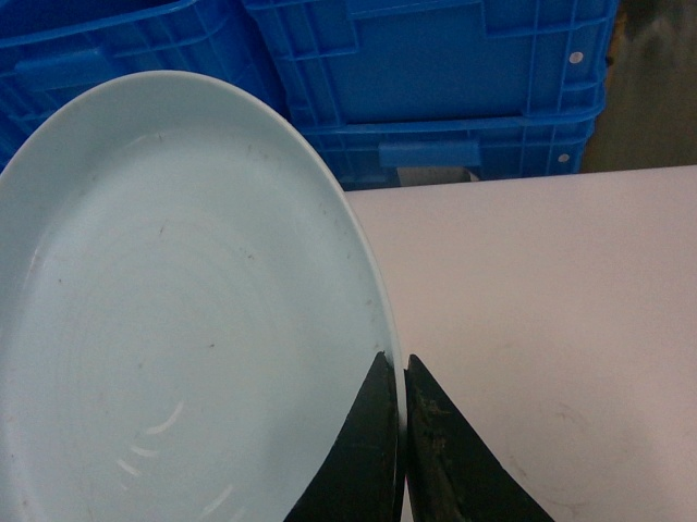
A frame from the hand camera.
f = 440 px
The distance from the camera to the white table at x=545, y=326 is 0.332 meters.
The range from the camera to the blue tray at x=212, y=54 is 0.379 meters.
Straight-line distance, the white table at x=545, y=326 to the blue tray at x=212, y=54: 0.358 meters.
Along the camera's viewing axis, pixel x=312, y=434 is 0.111 meters out.
